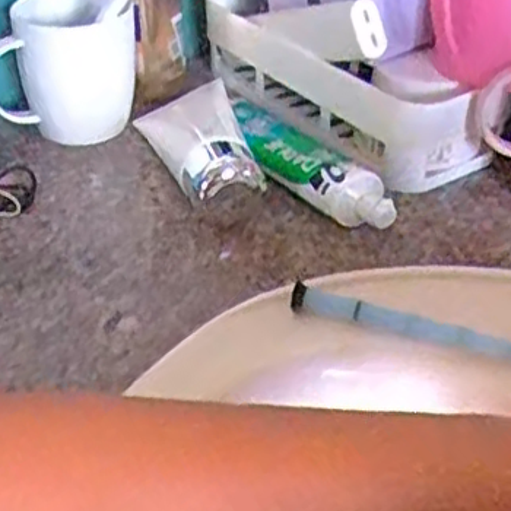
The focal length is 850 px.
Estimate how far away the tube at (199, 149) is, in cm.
59.3
